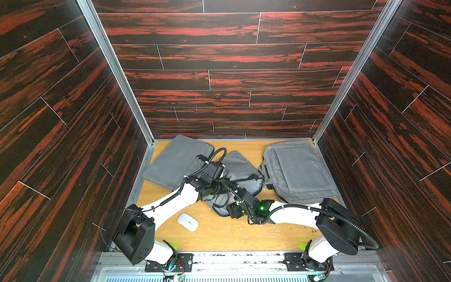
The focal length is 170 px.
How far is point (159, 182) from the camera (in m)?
0.970
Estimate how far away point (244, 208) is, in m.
0.672
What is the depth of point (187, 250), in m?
0.787
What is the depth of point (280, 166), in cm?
99.6
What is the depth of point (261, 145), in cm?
122.2
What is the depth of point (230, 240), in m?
0.819
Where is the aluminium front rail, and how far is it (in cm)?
(266, 263), 76.1 cm
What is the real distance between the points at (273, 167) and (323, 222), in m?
0.573
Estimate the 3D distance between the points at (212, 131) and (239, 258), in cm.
77.0
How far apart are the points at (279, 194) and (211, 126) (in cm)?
60.4
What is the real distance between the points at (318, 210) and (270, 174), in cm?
50.9
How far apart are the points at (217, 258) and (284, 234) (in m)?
0.330
